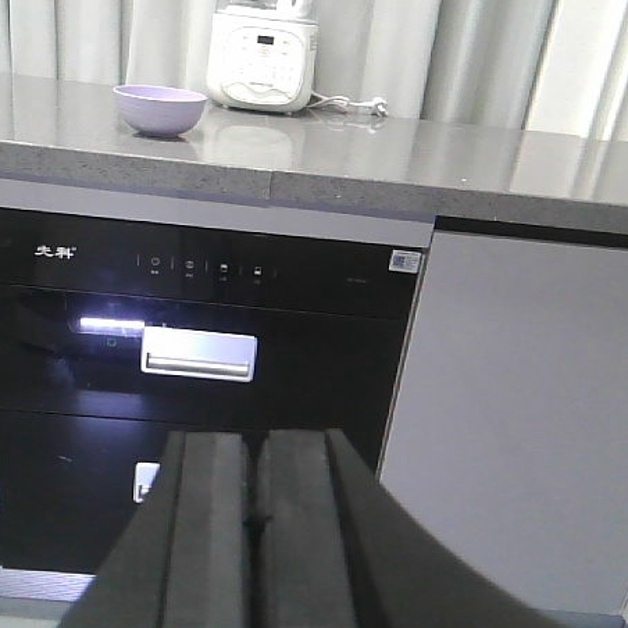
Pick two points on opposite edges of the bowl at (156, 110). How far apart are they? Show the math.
Real size ≈ 11.7 cm
Edges: (118, 107), (201, 115)
Size in pixels = √((201 - 118)² + (115 - 107)²) = 83 px
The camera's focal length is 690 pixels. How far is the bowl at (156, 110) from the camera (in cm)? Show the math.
Depth = focal length × real size / size in pixels = 690 × 11.7 / 83 = 97.3 cm
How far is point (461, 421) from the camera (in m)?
1.06
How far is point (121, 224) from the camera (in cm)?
93.0
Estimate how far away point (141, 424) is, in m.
1.06
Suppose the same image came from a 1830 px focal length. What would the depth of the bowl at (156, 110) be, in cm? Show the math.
Depth = focal length × real size / size in pixels = 1830 × 11.7 / 83 = 258.0 cm
